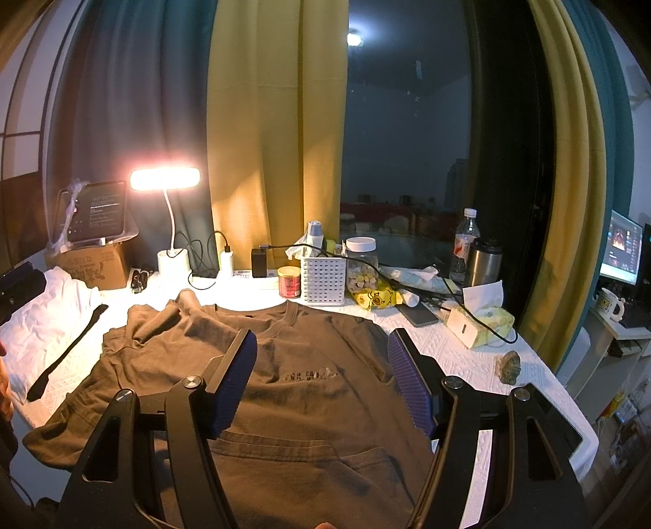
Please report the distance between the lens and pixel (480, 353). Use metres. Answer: About 0.384 m
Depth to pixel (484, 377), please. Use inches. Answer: About 12.8 in
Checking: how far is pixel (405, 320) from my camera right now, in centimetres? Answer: About 50.2 cm
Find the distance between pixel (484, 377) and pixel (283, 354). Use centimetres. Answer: About 34.3 cm
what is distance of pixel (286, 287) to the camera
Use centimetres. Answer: About 57.6 cm
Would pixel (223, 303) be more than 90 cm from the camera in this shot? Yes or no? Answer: No
